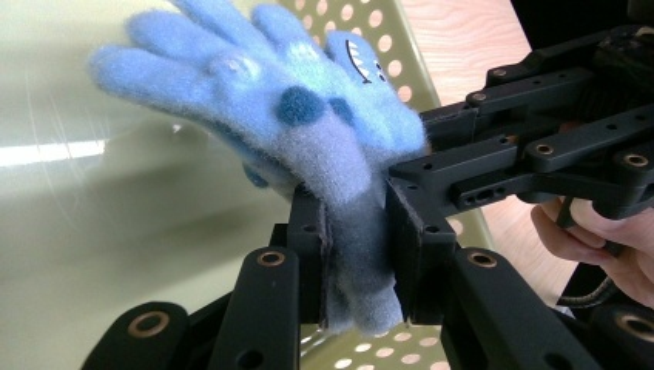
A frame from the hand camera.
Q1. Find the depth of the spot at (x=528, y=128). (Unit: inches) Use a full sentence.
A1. The spot at (x=528, y=128) lies at roughly 5.0 inches from the camera.

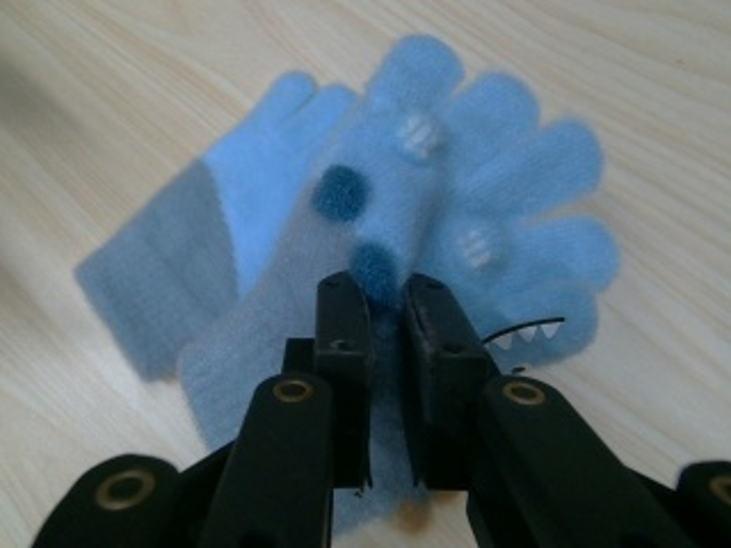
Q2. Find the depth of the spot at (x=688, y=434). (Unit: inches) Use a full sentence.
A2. The spot at (x=688, y=434) lies at roughly 6.8 inches from the camera.

